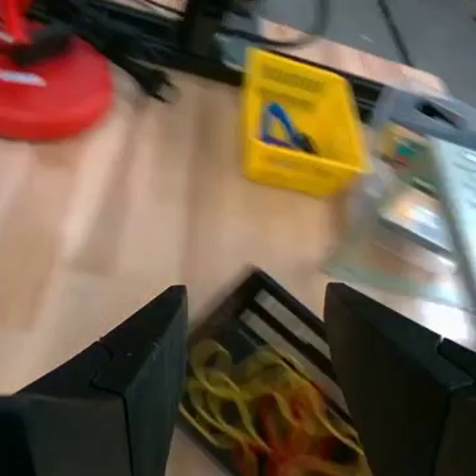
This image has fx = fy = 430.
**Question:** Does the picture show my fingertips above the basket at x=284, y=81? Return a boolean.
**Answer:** False.

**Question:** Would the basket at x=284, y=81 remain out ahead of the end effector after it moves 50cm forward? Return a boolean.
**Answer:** false

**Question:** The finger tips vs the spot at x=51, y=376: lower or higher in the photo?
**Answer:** In the photo, the finger tips appear higher than the spot at x=51, y=376.

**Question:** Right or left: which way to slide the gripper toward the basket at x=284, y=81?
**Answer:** Confirmed: right.

